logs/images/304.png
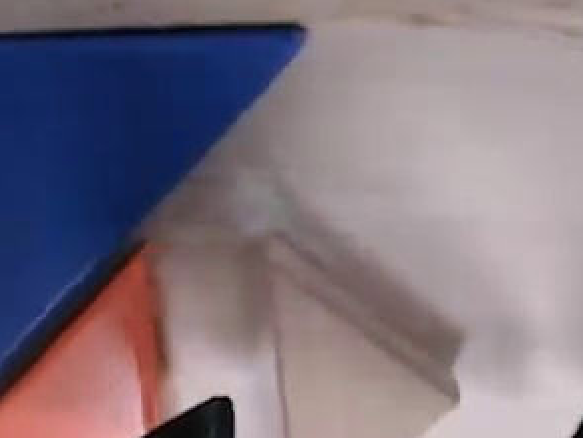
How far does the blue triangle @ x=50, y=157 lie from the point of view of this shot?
4.3 inches.
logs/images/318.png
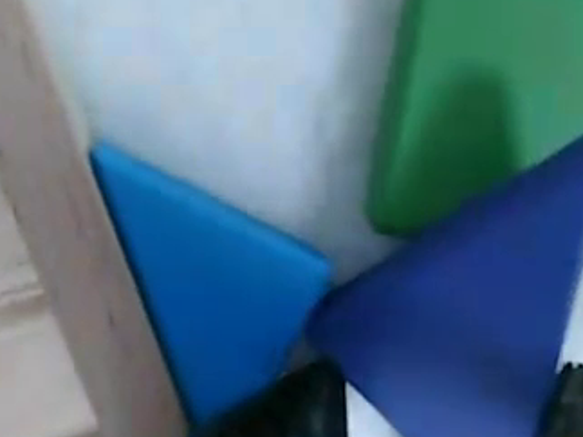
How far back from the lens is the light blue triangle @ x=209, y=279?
4.3 inches.
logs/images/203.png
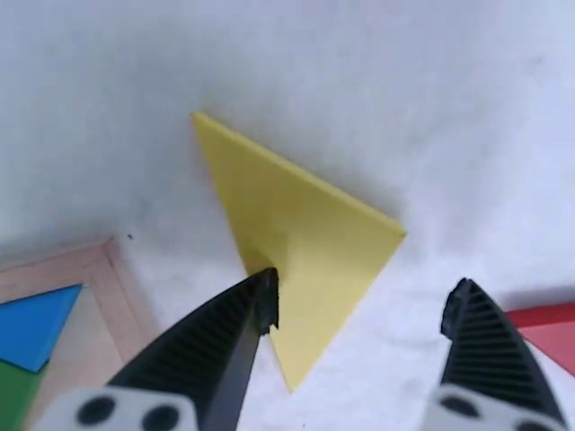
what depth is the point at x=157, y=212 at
4.5 inches.
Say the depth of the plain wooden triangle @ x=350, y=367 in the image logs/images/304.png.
4.8 inches.
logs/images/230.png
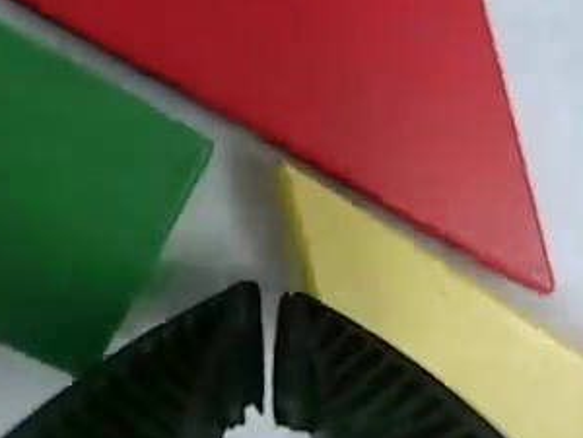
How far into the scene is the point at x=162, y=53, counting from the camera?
4.4 inches.
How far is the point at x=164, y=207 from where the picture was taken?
4.4 inches.
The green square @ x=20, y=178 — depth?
4.3 inches.
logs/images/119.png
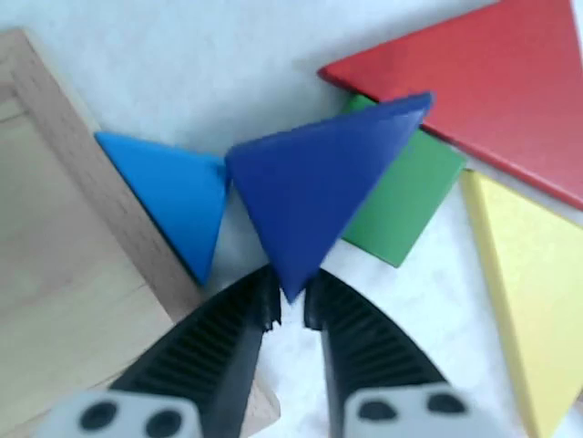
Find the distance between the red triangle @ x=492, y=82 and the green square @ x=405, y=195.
1.4 inches.
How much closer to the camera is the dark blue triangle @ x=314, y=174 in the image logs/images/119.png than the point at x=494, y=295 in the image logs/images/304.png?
1.0 inches.
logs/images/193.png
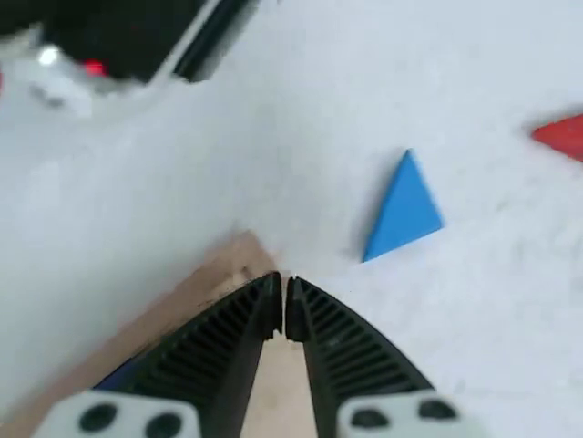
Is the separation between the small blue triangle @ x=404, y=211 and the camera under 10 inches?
Yep.
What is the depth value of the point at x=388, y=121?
6.6 inches.
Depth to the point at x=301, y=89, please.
6.6 inches.
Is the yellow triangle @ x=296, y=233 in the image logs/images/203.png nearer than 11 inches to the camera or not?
Yep.
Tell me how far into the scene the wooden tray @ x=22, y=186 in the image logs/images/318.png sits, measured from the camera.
4.1 inches.
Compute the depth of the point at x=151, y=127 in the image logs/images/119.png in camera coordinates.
4.2 inches.
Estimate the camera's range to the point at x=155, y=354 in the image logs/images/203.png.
3.5 inches.
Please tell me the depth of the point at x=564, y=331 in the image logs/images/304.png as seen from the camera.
4.9 inches.
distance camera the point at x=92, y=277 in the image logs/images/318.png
4.2 inches.
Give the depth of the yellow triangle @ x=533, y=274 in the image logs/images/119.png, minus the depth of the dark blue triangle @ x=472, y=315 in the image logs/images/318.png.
0.8 inches.
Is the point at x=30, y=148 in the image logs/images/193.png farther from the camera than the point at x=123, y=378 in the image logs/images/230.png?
Yep.
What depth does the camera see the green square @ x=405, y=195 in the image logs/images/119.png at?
4.4 inches.
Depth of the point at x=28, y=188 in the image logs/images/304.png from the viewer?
4.3 inches.
